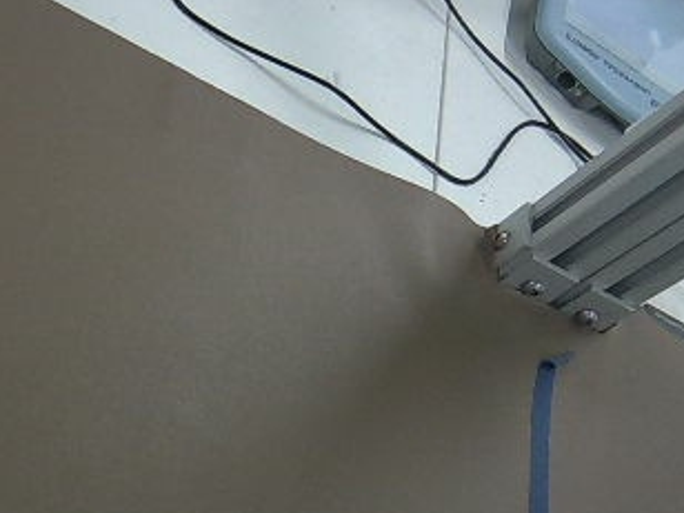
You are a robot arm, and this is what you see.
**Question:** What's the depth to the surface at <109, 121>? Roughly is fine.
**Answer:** 41 centimeters.

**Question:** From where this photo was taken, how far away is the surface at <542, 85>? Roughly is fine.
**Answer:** 81 centimeters.

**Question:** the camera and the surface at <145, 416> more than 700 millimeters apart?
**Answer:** No.

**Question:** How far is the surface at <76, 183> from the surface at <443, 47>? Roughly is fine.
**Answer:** 43 centimeters.

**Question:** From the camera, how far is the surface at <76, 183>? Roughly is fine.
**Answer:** 38 centimeters.

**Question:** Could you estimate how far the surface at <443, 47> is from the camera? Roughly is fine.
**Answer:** 76 centimeters.

